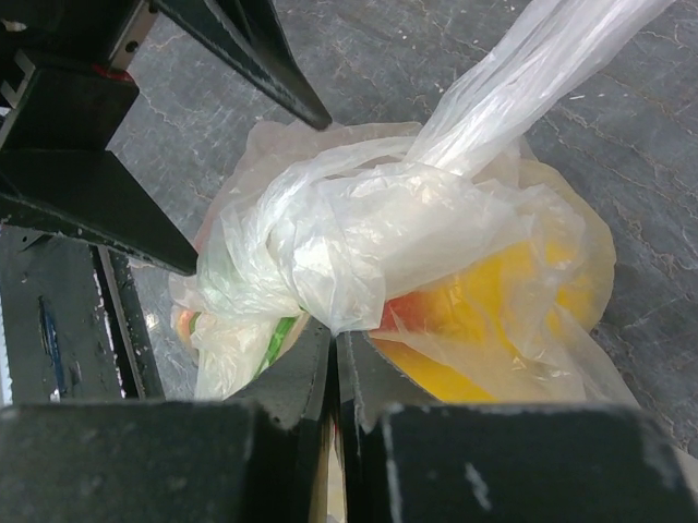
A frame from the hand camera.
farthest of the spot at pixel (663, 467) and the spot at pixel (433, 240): the spot at pixel (433, 240)
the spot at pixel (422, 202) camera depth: 125 mm
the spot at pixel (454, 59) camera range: 334 mm
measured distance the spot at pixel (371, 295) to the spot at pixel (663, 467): 91 mm
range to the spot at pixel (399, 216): 125 mm
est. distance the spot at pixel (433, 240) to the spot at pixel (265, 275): 56 mm
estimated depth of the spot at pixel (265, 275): 151 mm
